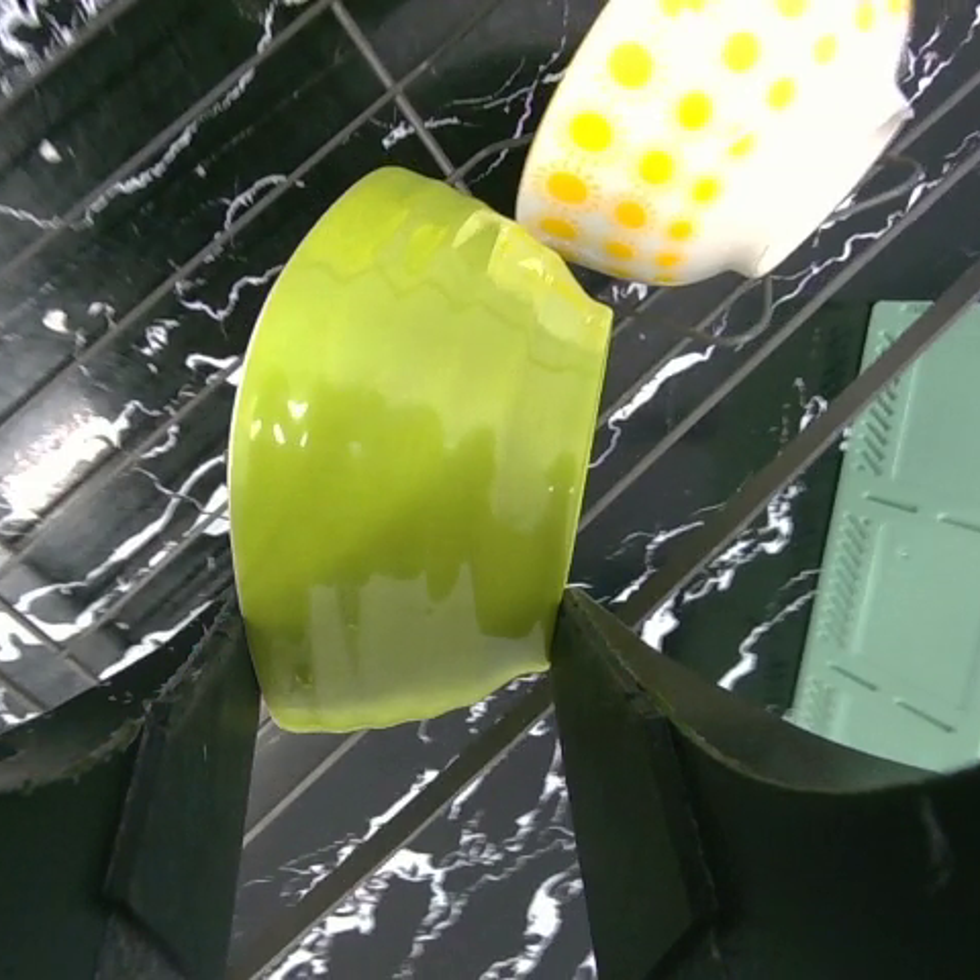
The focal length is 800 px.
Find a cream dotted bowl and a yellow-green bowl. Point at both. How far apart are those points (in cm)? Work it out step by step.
Cream dotted bowl: pixel (707, 127), depth ≈ 17.9 cm
Yellow-green bowl: pixel (425, 366), depth ≈ 11.3 cm
Difference across the image ≈ 9.1 cm
Depth difference = 17.9 − 11.3 = 6.6 cm
Distance = √(difference across the image² + depth difference²) = √(9.1² + 6.6²) = 11.2 cm
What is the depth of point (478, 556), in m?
0.12
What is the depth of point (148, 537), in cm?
27.0
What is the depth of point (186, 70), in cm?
23.9
